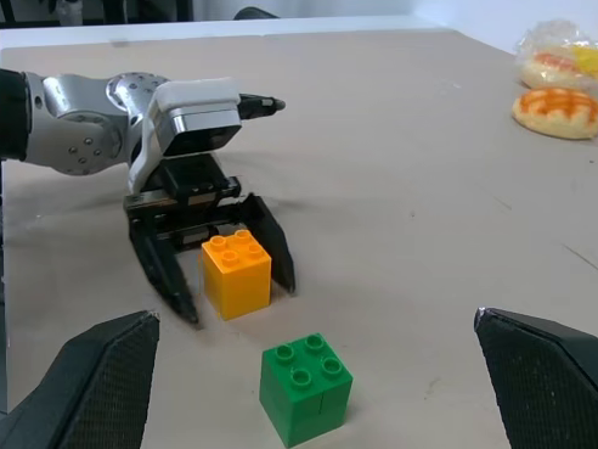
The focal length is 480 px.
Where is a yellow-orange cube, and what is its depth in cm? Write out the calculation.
Location: (236, 264)
Edge pixels: (229, 236), (246, 313)
Span in pixels = sqrt((246 - 229)^2 + (313 - 236)^2) = 79 px
Physical span: about 4.6 cm
Distance = focal length * physical span / span in pixels = 480 * 4.6 / 79 = 27.9 cm
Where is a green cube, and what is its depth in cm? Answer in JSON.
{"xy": [306, 380], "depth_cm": 20.4}
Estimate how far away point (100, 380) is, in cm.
7.0
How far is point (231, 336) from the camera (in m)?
0.27
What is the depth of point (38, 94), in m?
0.29
